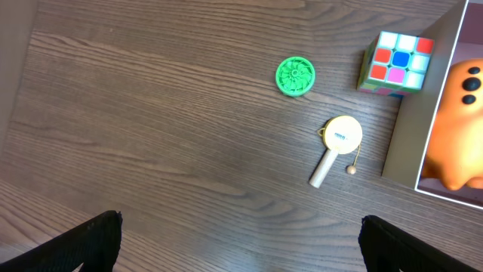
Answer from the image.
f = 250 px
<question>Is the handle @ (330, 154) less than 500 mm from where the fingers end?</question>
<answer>yep</answer>
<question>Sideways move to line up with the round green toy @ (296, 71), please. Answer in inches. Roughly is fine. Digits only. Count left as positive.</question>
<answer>-3</answer>
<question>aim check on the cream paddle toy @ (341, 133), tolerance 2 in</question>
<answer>nope</answer>
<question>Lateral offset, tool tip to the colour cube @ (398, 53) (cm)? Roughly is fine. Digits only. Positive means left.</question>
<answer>-17</answer>
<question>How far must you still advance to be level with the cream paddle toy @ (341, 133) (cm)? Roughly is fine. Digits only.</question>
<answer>21</answer>
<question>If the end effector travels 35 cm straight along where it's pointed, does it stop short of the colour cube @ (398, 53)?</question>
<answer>nope</answer>
